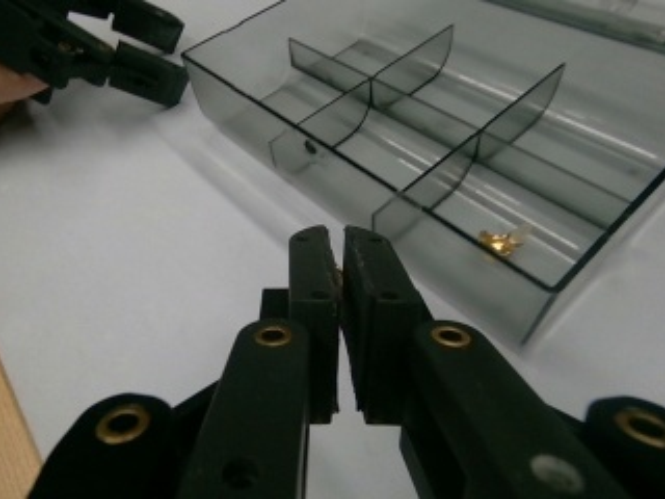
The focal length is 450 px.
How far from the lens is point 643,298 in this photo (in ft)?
0.533

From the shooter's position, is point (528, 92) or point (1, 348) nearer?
point (1, 348)

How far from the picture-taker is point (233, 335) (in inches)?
6.49

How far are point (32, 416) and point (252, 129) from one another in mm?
140

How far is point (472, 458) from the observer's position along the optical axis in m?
0.053

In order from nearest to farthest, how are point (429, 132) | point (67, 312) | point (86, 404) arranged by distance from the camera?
point (86, 404) < point (67, 312) < point (429, 132)

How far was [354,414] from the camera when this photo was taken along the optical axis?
0.477 feet

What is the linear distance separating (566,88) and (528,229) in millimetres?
78

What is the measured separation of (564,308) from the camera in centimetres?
16.2

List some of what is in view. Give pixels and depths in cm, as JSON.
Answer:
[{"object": "box wall", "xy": [464, 281], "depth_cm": 14.4}]

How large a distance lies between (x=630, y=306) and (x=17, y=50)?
0.898 ft

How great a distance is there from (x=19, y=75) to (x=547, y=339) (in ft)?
0.858

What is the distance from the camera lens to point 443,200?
0.191 m

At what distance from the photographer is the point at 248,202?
0.205 m

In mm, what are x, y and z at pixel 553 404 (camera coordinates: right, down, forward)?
(68, 48, 143)

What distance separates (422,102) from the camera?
0.765 ft

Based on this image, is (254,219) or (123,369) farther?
(254,219)

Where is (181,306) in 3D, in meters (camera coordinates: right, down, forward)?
(-0.060, 0.023, 0.174)
